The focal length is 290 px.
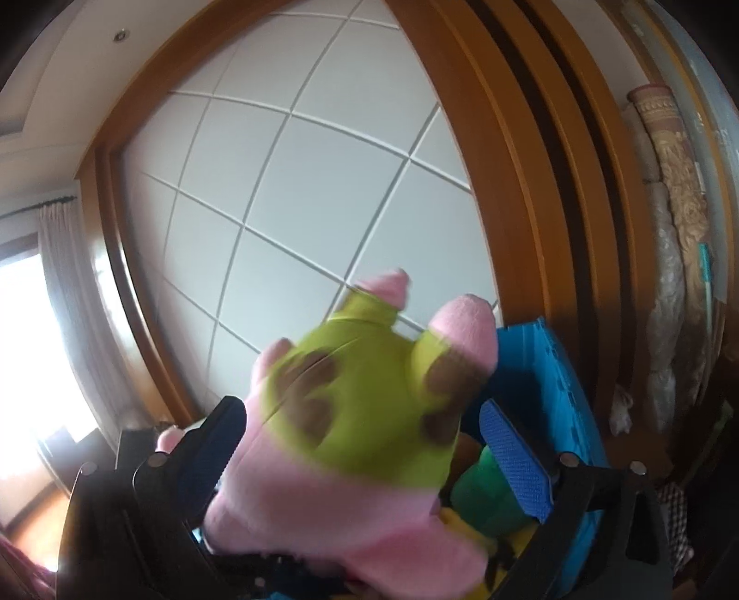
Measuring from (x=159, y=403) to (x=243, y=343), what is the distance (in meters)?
0.76

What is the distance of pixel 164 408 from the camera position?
1.22m

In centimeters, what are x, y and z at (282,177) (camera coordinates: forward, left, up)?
(81.3, 25.9, 44.4)

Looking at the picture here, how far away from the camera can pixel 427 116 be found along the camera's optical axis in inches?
25.25

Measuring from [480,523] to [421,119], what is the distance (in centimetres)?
90.2

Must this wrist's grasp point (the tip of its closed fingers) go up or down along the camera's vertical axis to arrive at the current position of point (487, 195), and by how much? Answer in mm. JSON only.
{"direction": "up", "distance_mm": 320}

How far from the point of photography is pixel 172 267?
3.517 ft

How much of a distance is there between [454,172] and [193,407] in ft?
5.18

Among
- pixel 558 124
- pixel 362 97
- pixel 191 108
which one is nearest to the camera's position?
pixel 558 124

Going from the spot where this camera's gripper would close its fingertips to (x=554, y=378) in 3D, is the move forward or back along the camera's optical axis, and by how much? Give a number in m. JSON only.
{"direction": "forward", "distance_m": 0.220}

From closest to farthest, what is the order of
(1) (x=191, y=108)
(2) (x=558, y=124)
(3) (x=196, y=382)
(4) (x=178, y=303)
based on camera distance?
(2) (x=558, y=124) → (1) (x=191, y=108) → (4) (x=178, y=303) → (3) (x=196, y=382)

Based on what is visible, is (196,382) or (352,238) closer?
(352,238)

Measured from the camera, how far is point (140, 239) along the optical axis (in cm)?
109.0

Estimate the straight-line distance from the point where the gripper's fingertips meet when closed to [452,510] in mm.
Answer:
321

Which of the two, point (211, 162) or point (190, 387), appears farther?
point (190, 387)

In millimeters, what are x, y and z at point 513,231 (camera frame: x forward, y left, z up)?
(588, -357, 202)

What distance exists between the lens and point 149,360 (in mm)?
1159

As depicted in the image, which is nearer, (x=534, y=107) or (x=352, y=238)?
(x=534, y=107)

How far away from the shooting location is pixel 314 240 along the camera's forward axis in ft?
2.81

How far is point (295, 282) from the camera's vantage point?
92.0cm

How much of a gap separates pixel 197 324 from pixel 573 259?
1.40m

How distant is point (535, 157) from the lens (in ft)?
1.56

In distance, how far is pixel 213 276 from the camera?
1014 millimetres

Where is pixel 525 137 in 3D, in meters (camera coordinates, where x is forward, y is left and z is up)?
(0.466, -0.362, 0.399)

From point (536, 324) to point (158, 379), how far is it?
1616 millimetres

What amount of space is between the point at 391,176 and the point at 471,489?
75.7cm

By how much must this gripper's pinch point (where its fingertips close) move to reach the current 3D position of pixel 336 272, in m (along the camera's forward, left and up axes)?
(0.741, 0.087, 0.171)
